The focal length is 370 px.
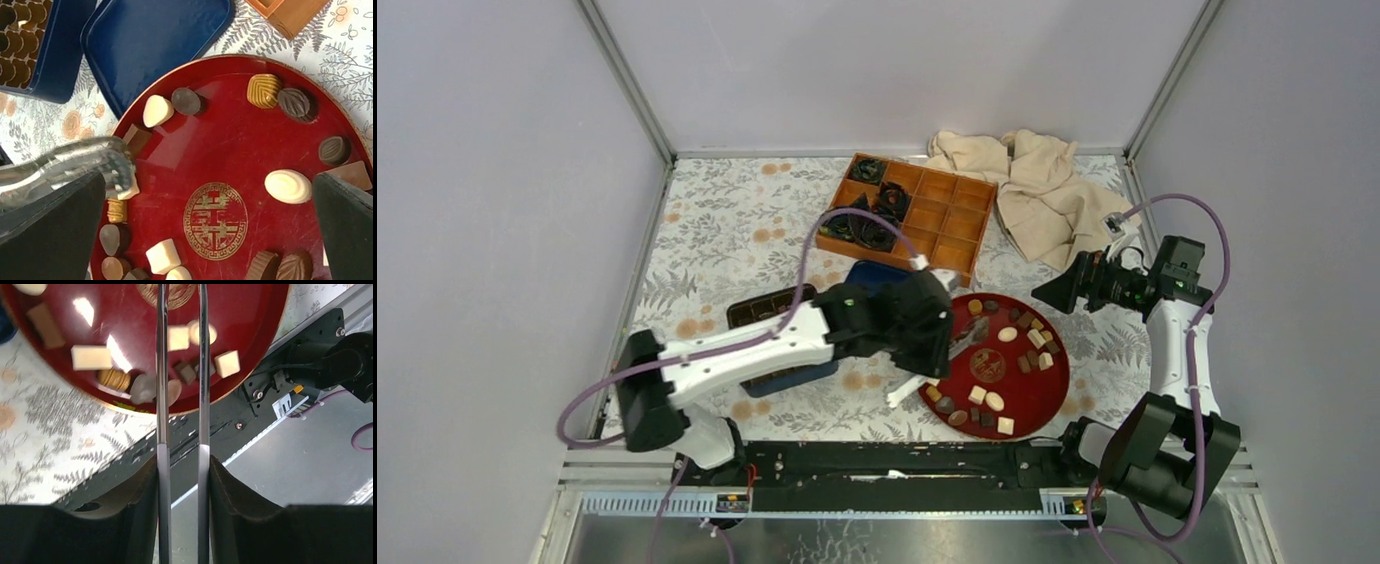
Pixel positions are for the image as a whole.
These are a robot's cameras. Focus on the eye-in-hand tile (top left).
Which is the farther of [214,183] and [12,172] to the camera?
[214,183]

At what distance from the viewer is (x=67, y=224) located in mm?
115

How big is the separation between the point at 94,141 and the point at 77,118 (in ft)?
0.891

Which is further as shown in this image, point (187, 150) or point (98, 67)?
point (98, 67)

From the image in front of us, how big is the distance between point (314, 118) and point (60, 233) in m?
0.236

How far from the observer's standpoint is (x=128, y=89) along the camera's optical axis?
445mm

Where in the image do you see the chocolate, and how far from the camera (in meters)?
(288, 185), 0.288 meters

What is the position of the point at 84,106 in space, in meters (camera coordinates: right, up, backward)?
(-0.134, 0.045, -0.497)

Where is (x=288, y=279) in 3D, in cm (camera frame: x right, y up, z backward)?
(7.7, -10.4, -27.2)

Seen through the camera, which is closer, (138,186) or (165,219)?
(165,219)

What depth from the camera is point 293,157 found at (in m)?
0.301

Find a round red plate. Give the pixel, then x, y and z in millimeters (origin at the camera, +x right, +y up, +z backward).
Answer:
(228, 141), at (40, -2, -344)

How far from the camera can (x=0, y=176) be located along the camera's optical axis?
0.253m

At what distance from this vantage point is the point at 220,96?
14.08 inches

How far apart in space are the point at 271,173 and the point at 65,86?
12.87 inches

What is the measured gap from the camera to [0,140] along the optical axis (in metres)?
0.622

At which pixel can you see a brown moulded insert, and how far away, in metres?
[29,17], 0.552 metres

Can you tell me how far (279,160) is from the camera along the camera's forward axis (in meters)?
0.308

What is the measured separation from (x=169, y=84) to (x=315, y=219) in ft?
0.635

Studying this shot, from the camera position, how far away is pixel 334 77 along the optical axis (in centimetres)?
29.6
